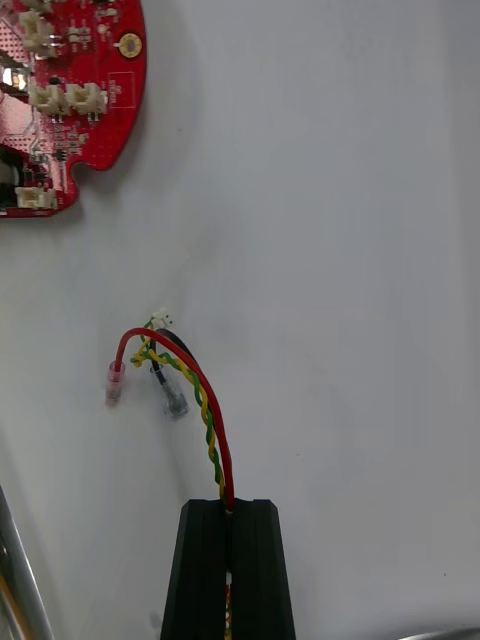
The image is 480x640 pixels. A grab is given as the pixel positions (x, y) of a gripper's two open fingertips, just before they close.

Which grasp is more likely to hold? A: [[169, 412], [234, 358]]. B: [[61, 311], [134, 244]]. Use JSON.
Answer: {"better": "A", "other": "misses"}

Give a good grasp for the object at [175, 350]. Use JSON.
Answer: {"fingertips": [[157, 405], [227, 339]]}

